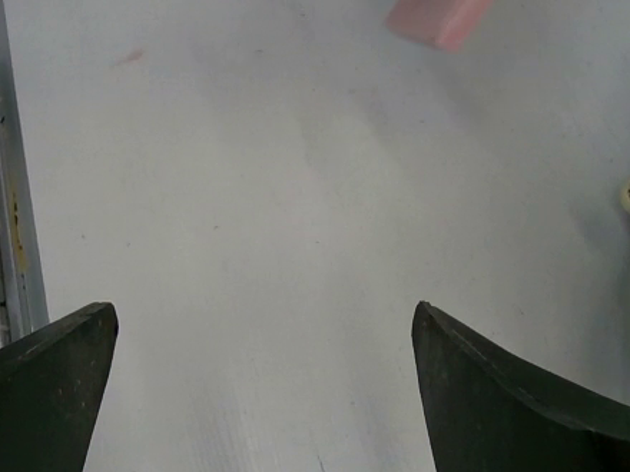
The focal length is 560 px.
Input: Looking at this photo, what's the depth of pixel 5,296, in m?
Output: 0.399m
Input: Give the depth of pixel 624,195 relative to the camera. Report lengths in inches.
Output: 11.8in
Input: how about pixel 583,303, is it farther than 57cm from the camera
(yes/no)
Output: no
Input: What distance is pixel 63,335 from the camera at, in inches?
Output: 4.5in
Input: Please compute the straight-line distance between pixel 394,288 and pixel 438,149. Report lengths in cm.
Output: 10.0cm
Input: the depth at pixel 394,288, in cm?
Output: 35.4cm
